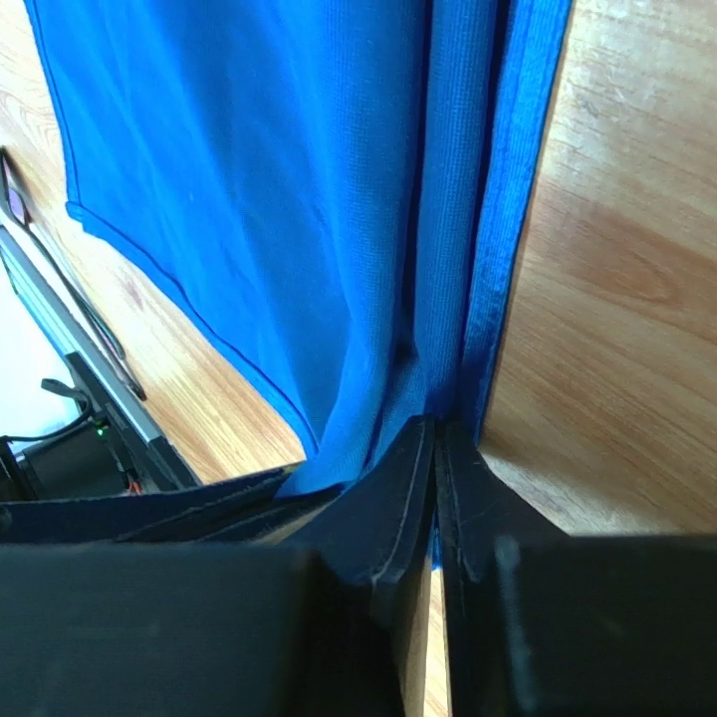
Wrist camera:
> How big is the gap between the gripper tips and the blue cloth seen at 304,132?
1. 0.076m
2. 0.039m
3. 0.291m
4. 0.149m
1.
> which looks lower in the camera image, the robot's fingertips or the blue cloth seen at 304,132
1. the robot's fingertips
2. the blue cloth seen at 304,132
1.
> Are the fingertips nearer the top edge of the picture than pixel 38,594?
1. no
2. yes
2.
